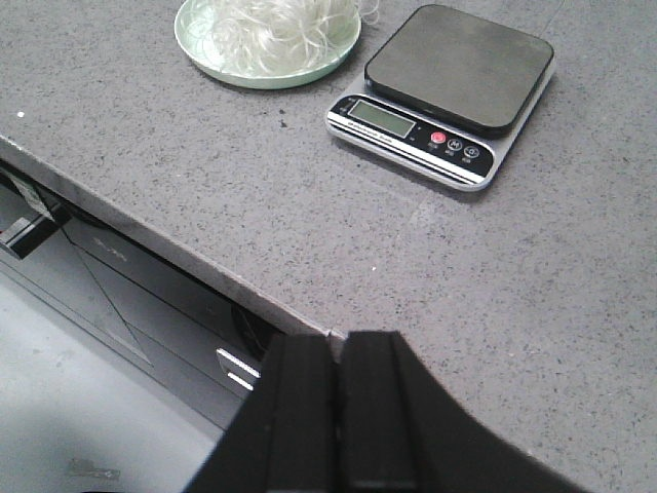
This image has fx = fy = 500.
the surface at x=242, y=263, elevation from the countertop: 0 mm
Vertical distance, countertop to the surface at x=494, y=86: 37 mm
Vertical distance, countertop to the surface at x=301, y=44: 40 mm
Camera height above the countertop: 310 mm
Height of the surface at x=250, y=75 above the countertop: 21 mm
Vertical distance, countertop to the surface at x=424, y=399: 223 mm
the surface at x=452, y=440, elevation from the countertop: 230 mm
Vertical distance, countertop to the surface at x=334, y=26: 35 mm
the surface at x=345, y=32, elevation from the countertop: 24 mm
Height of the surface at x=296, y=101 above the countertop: 0 mm
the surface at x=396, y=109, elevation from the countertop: 23 mm
